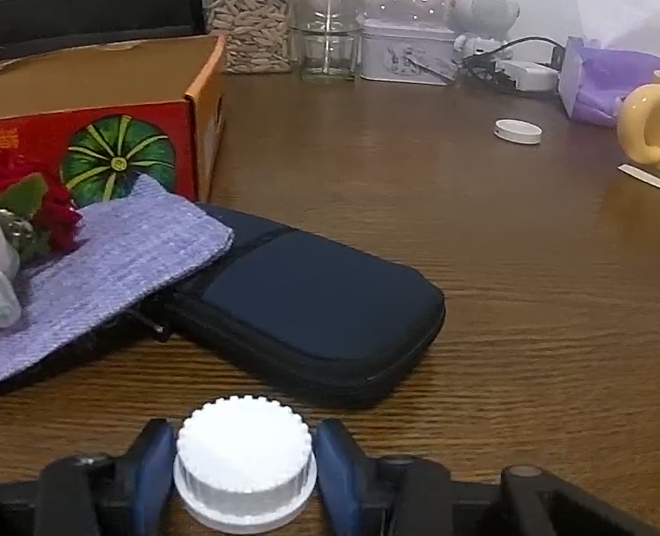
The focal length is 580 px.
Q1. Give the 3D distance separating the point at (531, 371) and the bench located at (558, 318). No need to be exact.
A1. The distance is about 42 millimeters.

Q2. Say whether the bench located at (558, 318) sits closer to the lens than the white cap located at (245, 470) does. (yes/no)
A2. no

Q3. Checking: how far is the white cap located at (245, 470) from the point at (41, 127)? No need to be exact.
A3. That's roughly 208 millimeters.

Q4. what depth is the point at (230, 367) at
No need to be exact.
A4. About 206 millimeters.

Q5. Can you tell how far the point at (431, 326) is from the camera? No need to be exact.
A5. 198 millimeters from the camera.

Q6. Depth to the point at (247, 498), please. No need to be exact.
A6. Approximately 124 millimeters.

